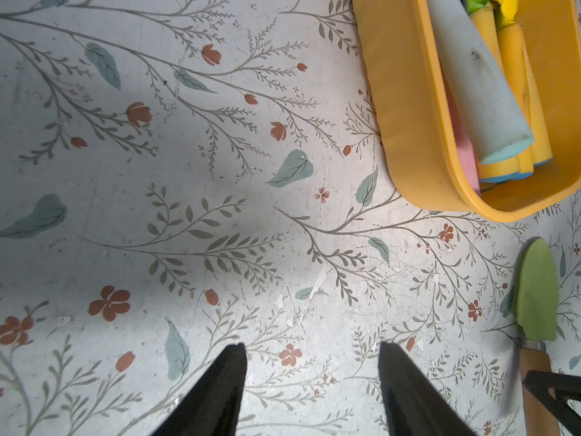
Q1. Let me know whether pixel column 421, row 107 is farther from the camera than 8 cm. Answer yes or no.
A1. yes

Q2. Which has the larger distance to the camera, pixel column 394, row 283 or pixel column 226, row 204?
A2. pixel column 394, row 283

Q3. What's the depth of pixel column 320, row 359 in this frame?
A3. 16.5 cm

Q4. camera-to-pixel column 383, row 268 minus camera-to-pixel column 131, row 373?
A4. 5.1 cm

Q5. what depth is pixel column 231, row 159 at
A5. 15.1 cm

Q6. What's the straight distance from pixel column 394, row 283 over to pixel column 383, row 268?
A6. 1.5 cm

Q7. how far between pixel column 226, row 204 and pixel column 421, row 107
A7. 12.5 cm

